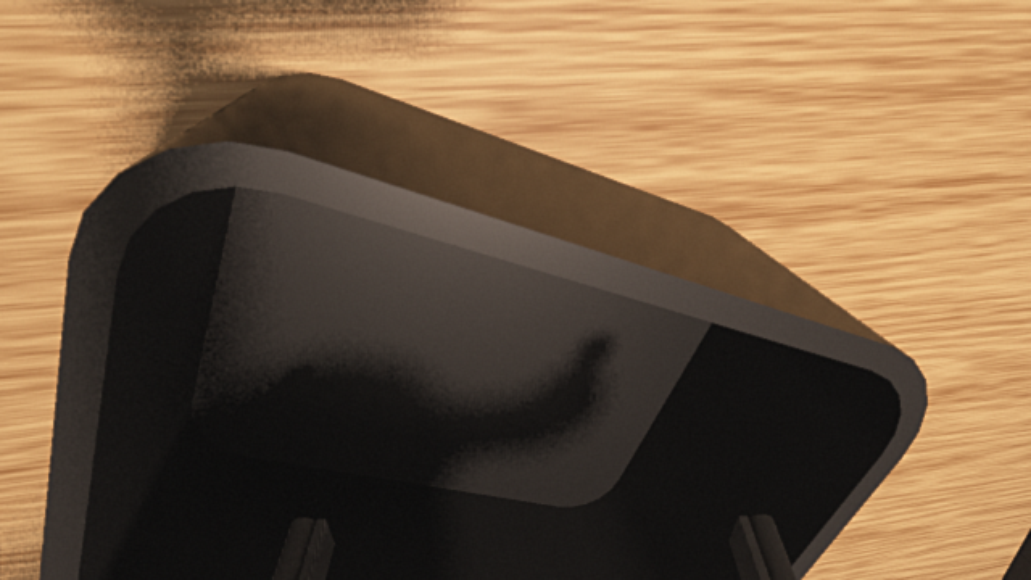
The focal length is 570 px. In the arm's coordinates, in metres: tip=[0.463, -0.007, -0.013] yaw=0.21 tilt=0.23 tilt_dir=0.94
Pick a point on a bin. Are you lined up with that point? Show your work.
Bin: at (440, 364)
Going straight down, the gripper lands at: (485, 335)
Gap right in the image ≈ -0.015 m
Gap up in the image ≈ -0.009 m
Image right, in the arm's axes = (cos(yaw), sin(yaw)) = (cos(0.21), sin(0.21)) = (0.978, 0.208)
Image up, in the arm's axes = (-sin(yaw), cos(yaw)) = (-0.208, 0.978)
Move = gap right × image right + gap up × image up = -0.015 × (0.978, 0.208) + (-0.009) × (-0.208, 0.978) = (-0.013, -0.012) m
New position = tip + move = (0.463, -0.007) + (-0.013, -0.012) = (0.450, -0.019) m
Distance to move = √((-0.013)² + (-0.012)²) = 0.018 m
Lined up (within 0.02 m)? 0.018 < 0.02, so yes
